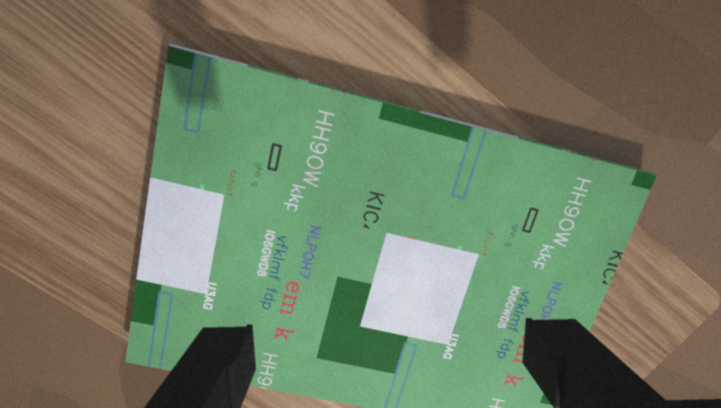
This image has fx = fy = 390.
(1) Distance from the jaw tips to the book along the approach axis? No need to be exact. Spell it out.
Solution: two inches
(2) Distance from the jaw tips to the spot at pixel [307, 64] along the approach axis? No need to be exact. Spell it out.
Solution: three inches
(3) Advance the TCP 2 inches along its approach direction: would it remain short of the spot at pixel [343, 391]? Yes or no?
Solution: yes
(4) what in-plane offset gets the end effector aligned with the spot at pixel [48, 156] in the wrist cam view
No need to be exact. Spell it out.
Solution: six inches left and two inches up
(5) Which way must you shift to be aligned with the spot at pixel [343, 391]: left or right?
Solution: left
(6) Distance and direction, both horizontal and vertical, from the gripper's aim to the spot at pixel [307, 64]? No need to be exact. Spell it out.
Solution: one inch left and four inches up
(7) Would a 1.6 inches advance of the TCP along its approach vector fall short of the spot at pixel [48, 156]? Yes or no?
Solution: yes
